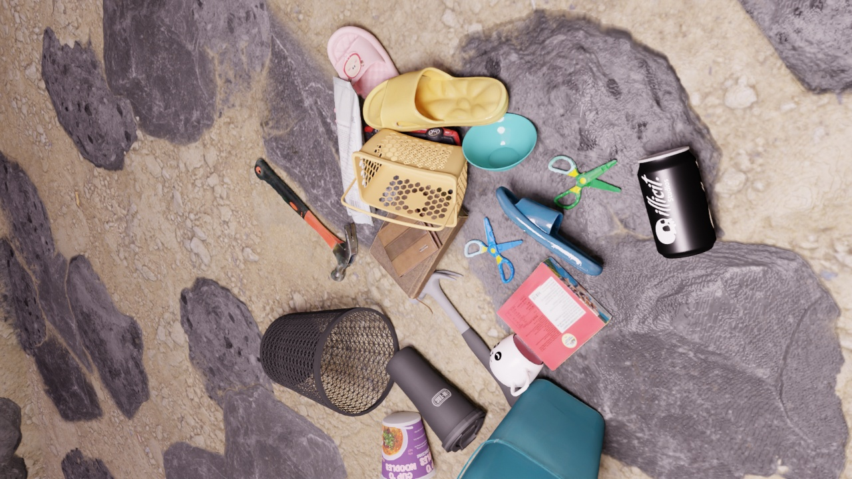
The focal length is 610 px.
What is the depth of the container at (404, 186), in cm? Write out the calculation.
Edge pixels: (352, 161), (466, 189)
Actual size ~ 19.7 cm
Size in pixels = sqrt((466 - 352)**2 + (189 - 161)**2) = 117 px
Distance from the camera = focal length * actual size / size in pixels = 610 * 19.7 / 117 = 102.7 cm
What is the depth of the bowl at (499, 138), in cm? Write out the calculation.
Edge pixels: (462, 142), (536, 142)
Actual size ~ 12.3 cm
Size in pixels = 536 - 462 = 74 px
Distance from the camera = focal length * actual size / size in pixels = 610 * 12.3 / 74 = 101.4 cm
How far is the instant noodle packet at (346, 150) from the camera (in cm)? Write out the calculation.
Edge pixels: (344, 80), (359, 224)
Actual size ~ 27.8 cm
Size in pixels = sqrt((359 - 344)**2 + (224 - 80)**2) = 145 px
Distance from the camera = focal length * actual size / size in pixels = 610 * 27.8 / 145 = 117.0 cm
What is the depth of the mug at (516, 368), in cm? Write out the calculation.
Edge pixels: (494, 346), (531, 383)
Actual size ~ 9.2 cm
Size in pixels = sqrt((531 - 494)**2 + (383 - 346)**2) = 52 px
Distance from the camera = focal length * actual size / size in pixels = 610 * 9.2 / 52 = 107.9 cm
